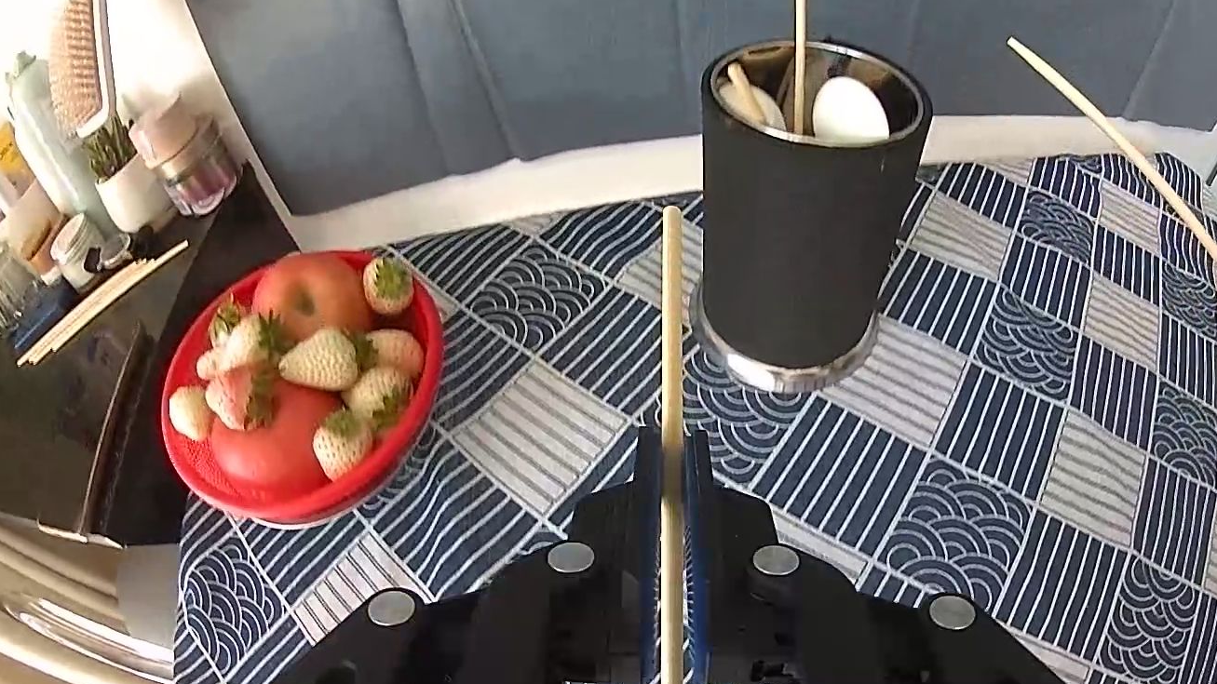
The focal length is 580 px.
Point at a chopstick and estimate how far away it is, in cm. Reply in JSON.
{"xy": [676, 301], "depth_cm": 14.5}
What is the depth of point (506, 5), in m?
0.361
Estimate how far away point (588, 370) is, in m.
0.339
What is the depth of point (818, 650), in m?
0.061
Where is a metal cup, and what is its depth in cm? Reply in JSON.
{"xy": [800, 213], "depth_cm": 23.6}
